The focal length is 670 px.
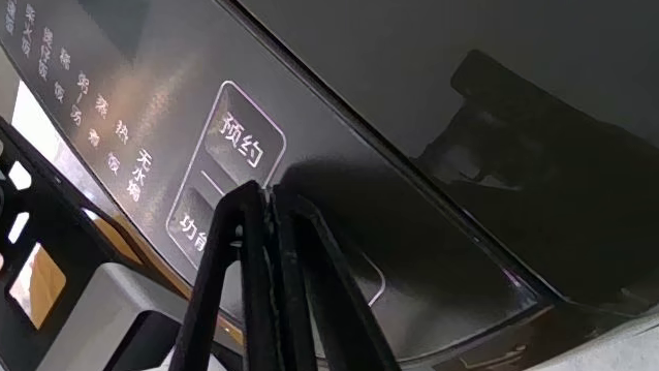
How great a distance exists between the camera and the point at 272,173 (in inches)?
4.86

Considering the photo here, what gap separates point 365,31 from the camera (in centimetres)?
10.5

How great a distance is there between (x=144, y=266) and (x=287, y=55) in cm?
36.6

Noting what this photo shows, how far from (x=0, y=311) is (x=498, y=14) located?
499mm

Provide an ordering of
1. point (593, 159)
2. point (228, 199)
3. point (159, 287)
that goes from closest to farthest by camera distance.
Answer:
point (593, 159)
point (228, 199)
point (159, 287)

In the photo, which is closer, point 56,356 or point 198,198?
point 198,198

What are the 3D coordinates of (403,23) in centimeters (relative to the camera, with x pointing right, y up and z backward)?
(1.0, 2.3, -10.1)

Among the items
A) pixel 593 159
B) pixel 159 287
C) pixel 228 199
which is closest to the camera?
pixel 593 159

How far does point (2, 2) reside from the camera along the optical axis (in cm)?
18.2

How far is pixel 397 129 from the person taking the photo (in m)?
0.106

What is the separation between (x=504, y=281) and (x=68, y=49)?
11.7cm

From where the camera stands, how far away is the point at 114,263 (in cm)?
44.0

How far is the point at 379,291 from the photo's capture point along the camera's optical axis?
116 millimetres

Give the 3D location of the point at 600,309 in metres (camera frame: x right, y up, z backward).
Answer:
(0.035, -0.017, -0.095)

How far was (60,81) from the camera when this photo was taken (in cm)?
16.8

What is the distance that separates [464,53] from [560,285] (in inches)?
1.34

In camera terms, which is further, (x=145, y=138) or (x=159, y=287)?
(x=159, y=287)

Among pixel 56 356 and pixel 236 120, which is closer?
pixel 236 120

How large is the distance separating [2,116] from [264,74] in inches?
18.57

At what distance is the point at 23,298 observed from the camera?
1.598 ft

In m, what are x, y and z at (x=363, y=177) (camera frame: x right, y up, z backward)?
(0.005, 0.001, -0.111)

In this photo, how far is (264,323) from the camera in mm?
94
